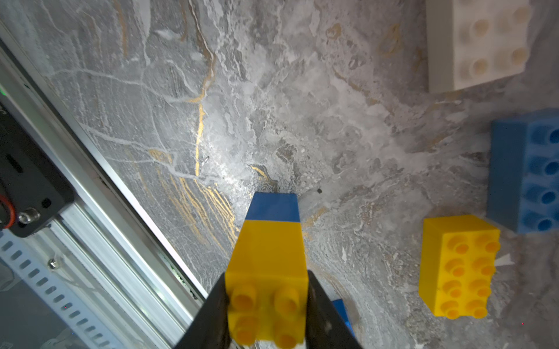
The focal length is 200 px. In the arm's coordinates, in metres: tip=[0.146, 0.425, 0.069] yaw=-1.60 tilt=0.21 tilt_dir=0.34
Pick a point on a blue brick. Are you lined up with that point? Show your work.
Blue brick: at (272, 206)
Going straight down, the gripper lands at: (270, 283)
Error right in the picture ≈ -0.002 m
Error up in the picture ≈ 0.021 m
Picture right, in the arm's axes = (cos(yaw), sin(yaw)) = (cos(-1.60), sin(-1.60)) = (-0.029, -1.000)
Picture up, in the arm's axes = (-sin(yaw), cos(yaw)) = (1.000, -0.029)
Move = error right × picture right + error up × picture up = -0.002 × (-0.029, -1.000) + 0.021 × (1.000, -0.029) = (0.021, 0.001) m
Goal = tip + move = (0.146, 0.425) + (0.021, 0.001) = (0.167, 0.426) m
Length of the move = √(0.021² + 0.001²) = 0.021 m
Lined up (within 0.02 m)? 0.021 ≥ 0.02, so no
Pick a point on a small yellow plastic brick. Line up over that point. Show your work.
Small yellow plastic brick: at (461, 247)
Going straight down, the gripper lands at: (270, 283)
Error right in the picture ≈ 0.121 m
Error up in the picture ≈ -0.003 m
Picture right, in the arm's axes = (cos(yaw), sin(yaw)) = (cos(-1.60), sin(-1.60)) = (-0.029, -1.000)
Picture up, in the arm's axes = (-sin(yaw), cos(yaw)) = (1.000, -0.029)
Move = error right × picture right + error up × picture up = 0.121 × (-0.029, -1.000) + (-0.003) × (1.000, -0.029) = (-0.007, -0.121) m
Goal = tip + move = (0.146, 0.425) + (-0.007, -0.121) = (0.139, 0.304) m
Length of the move = √((-0.007)² + (-0.121)²) = 0.121 m
Lined up already (within 0.02 m)? 0.121 ≥ 0.02, so no
